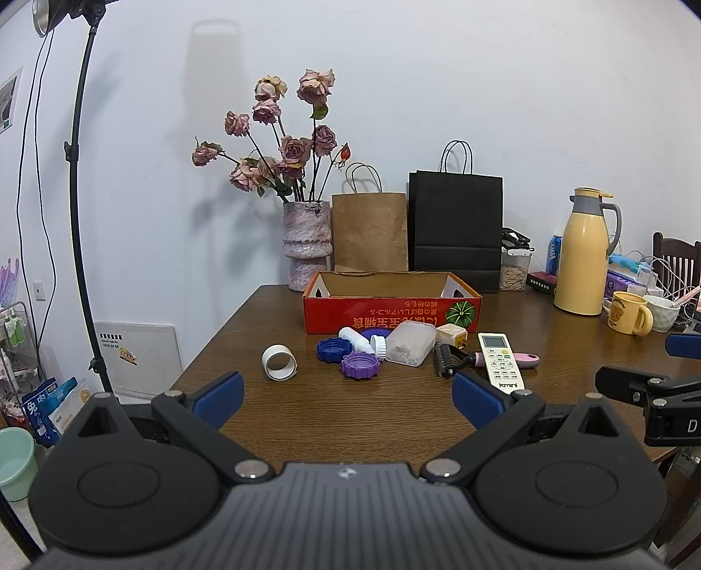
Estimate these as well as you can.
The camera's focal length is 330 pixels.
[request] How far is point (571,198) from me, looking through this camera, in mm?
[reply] ~679 millimeters
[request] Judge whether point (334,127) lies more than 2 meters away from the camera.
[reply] no
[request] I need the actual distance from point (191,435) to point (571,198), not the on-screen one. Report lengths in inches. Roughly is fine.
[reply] ~36 inches
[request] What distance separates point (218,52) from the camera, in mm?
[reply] ~785 millimeters
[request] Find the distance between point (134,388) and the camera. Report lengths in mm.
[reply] ~1099 millimeters
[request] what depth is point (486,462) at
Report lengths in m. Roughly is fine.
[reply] ~0.06 meters
